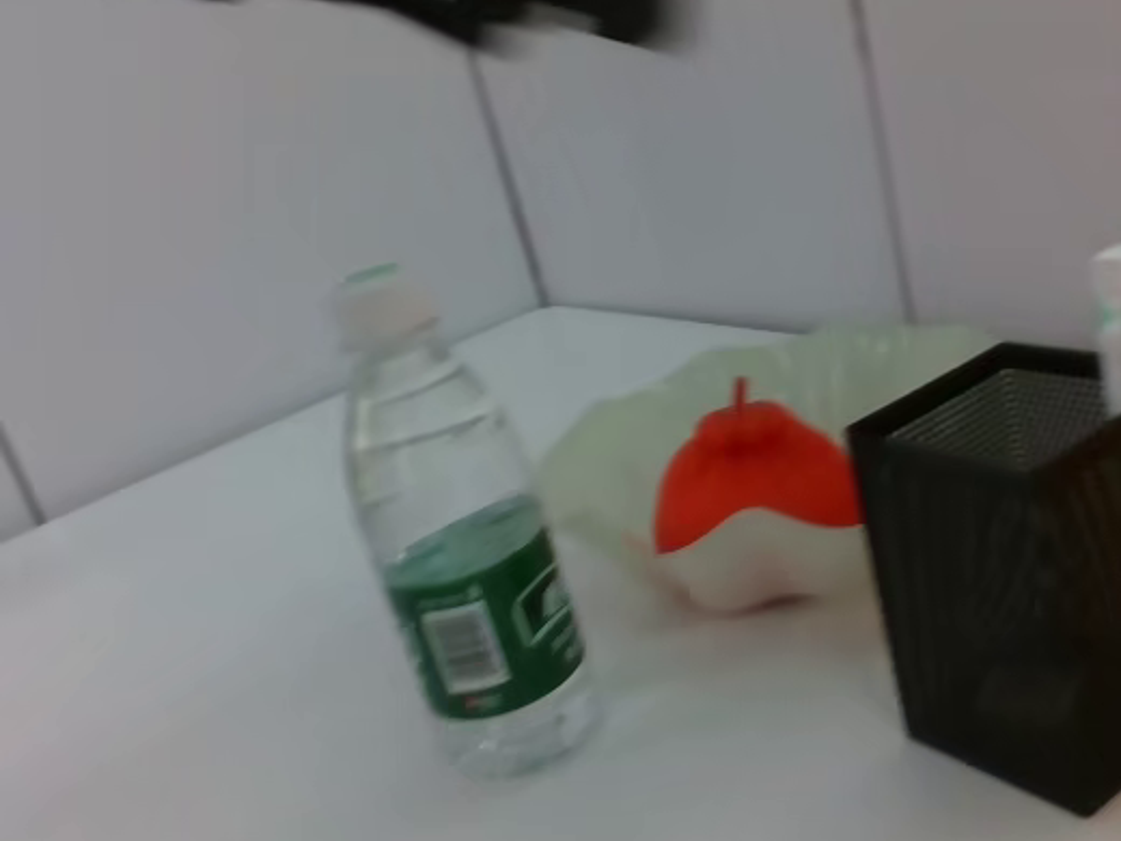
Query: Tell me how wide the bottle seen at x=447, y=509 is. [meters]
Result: That'd be about 0.056 meters.
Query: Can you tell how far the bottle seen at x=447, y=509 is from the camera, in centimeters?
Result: Maybe 42.4 centimeters.
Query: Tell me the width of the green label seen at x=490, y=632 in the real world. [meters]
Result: Around 0.055 meters, I'd say.
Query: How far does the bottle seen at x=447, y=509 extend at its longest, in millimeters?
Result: My estimate is 178 millimeters.
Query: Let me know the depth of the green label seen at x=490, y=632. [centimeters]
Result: About 43.4 centimeters from the camera.
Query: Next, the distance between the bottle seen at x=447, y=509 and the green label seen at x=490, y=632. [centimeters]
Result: Best guess: 4.4 centimeters.
